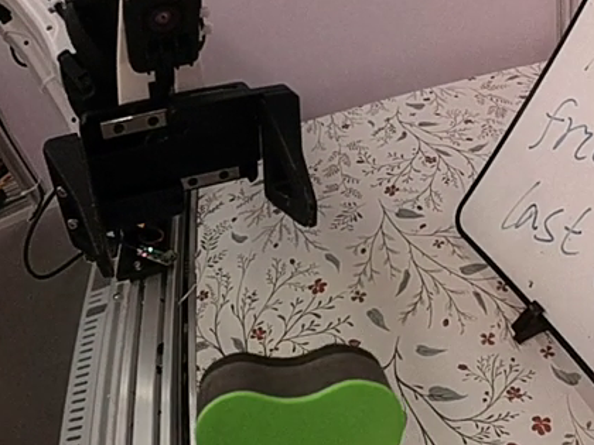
* **which nearer pixel (364, 99) or pixel (344, 252):** pixel (344, 252)
* **closer: pixel (413, 222) or pixel (523, 125):** pixel (523, 125)
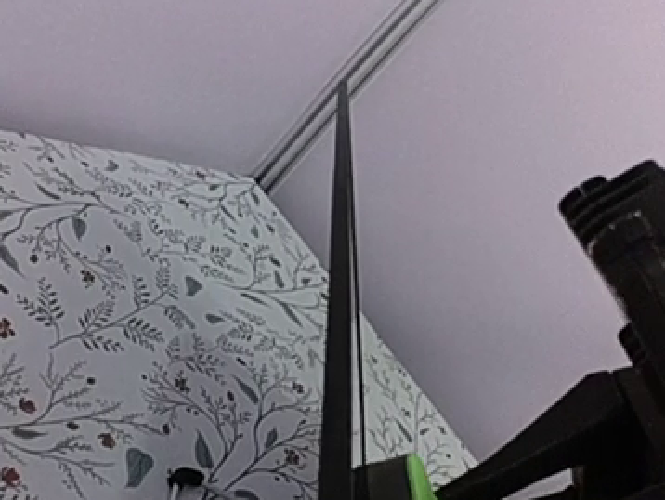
* **which nearer pixel (262, 261) or pixel (378, 82):** pixel (262, 261)
* **closer: pixel (292, 394) or pixel (34, 352):** pixel (34, 352)
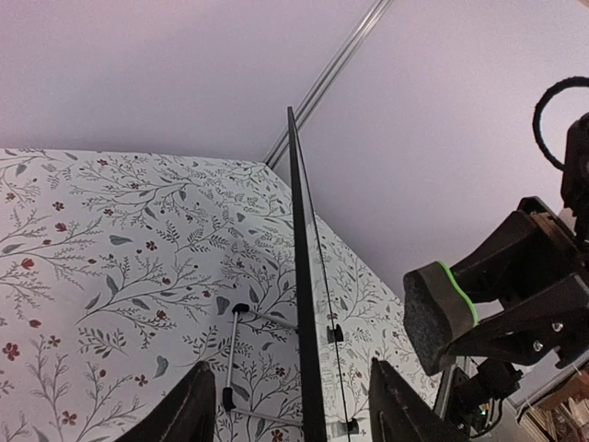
* **which nearer pixel (154, 140) or pixel (263, 297):** pixel (263, 297)
* **closer: pixel (514, 308) or pixel (202, 290):** pixel (514, 308)
